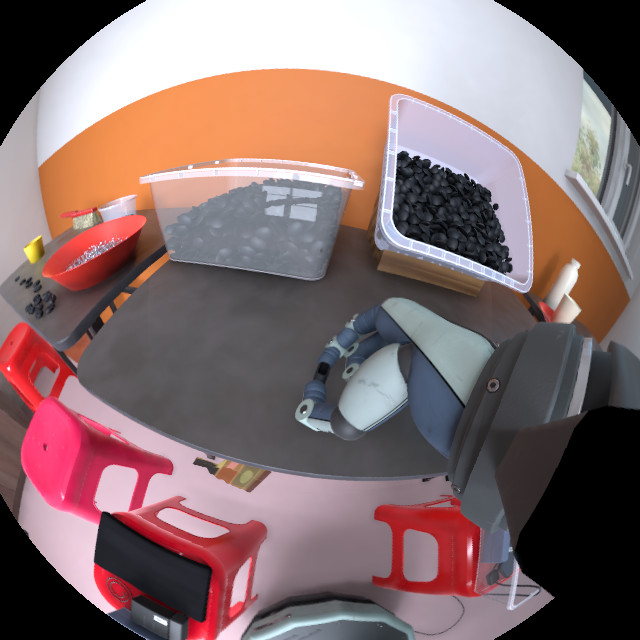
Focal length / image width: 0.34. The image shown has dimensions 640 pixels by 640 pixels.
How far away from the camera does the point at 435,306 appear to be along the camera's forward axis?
30.0 centimetres

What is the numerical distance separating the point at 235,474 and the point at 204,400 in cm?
75.8

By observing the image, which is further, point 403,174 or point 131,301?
point 403,174

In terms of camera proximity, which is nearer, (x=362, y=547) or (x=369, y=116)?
(x=369, y=116)

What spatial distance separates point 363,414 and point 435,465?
12.1 cm

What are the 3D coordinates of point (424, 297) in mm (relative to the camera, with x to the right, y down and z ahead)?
(162, -35, 312)

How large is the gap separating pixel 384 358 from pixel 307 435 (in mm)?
100

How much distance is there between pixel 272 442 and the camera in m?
0.14

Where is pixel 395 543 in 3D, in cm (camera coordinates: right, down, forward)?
(24.4, 72.2, 41.2)

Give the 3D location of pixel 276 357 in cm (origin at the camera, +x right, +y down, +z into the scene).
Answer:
(-3.9, 3.3, 19.1)

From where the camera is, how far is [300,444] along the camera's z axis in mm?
137

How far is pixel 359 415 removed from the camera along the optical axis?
0.08m

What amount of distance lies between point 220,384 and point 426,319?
0.511 ft

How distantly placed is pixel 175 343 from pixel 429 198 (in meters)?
0.38

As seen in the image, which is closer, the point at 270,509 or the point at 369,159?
the point at 369,159

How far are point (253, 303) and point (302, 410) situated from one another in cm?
15.7

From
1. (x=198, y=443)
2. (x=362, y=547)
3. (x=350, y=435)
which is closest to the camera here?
(x=350, y=435)

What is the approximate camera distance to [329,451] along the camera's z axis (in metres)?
0.14

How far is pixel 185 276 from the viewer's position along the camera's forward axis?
25.7 cm

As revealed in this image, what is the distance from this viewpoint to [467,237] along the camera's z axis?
0.27 metres

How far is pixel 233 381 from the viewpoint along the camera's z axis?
6.49 inches

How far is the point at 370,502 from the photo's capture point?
0.63m

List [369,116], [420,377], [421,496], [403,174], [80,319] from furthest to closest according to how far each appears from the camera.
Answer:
1. [421,496]
2. [369,116]
3. [403,174]
4. [80,319]
5. [420,377]
